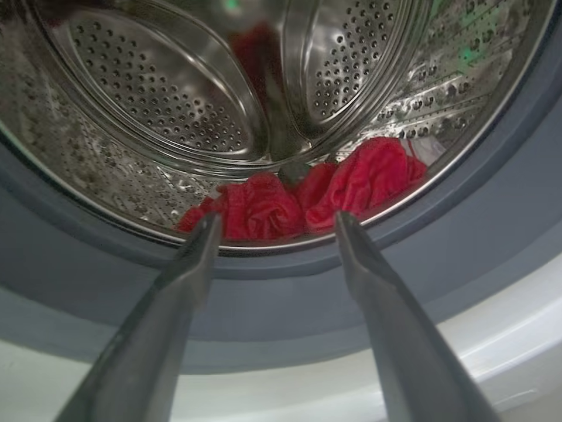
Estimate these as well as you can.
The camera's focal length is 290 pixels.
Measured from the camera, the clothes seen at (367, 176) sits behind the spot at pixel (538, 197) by 12.3 cm.
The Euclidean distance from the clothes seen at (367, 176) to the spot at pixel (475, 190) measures 10.1 cm.
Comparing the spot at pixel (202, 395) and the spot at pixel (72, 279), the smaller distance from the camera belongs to the spot at pixel (72, 279).
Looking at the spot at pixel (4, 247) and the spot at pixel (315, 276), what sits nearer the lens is the spot at pixel (4, 247).
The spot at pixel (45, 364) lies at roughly 14.6 cm from the camera.
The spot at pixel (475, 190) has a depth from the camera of 19.8 cm.
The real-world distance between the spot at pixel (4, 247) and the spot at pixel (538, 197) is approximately 26.6 cm.
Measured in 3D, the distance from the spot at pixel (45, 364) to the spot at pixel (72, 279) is 5.1 cm.
